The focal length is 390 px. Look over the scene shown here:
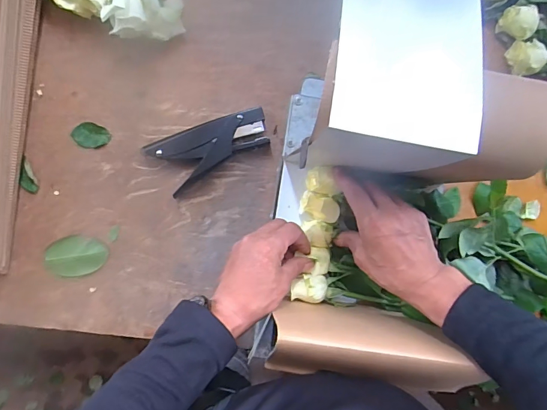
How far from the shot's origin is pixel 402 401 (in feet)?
1.153

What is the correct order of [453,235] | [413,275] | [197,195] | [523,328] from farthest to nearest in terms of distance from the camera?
[197,195]
[453,235]
[413,275]
[523,328]

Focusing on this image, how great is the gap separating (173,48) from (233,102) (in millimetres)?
103

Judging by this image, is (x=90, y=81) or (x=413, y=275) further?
(x=90, y=81)

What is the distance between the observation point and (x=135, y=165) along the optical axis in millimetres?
509

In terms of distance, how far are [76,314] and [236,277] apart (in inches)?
9.83

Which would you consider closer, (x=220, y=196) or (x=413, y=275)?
(x=413, y=275)

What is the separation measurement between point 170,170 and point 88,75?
157 millimetres

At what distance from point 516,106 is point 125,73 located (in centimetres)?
44.1

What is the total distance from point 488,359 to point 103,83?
524mm

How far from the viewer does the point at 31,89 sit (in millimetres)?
487

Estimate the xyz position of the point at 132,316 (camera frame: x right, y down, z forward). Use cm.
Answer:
(-18.5, 14.7, 51.9)

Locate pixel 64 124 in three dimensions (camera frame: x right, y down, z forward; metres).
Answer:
(-0.263, -0.101, 0.496)

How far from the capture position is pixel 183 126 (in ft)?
1.669

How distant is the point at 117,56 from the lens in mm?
503

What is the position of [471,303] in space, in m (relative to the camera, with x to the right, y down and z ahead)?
(0.185, 0.092, 0.368)

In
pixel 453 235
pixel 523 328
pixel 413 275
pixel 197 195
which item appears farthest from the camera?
pixel 197 195

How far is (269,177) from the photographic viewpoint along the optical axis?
0.522 meters

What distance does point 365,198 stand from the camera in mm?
417

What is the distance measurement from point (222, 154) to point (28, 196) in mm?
251

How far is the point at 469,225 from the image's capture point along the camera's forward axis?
0.461 m

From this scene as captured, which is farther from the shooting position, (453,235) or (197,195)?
(197,195)

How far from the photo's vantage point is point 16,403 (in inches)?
47.30
